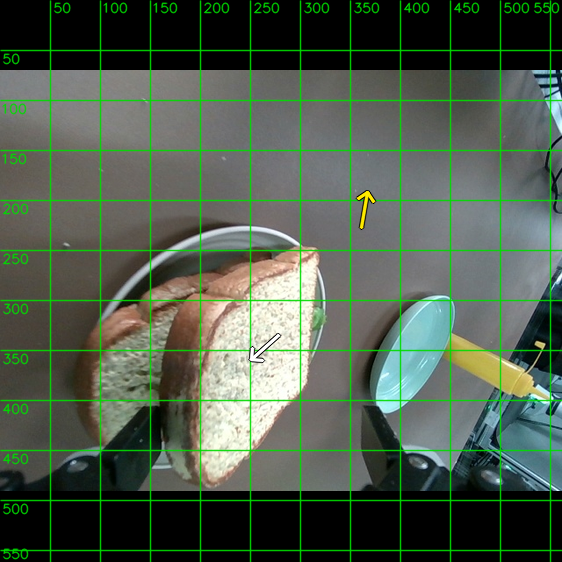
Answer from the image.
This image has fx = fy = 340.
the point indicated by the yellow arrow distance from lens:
32.7 cm
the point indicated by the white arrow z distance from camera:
17.6 cm
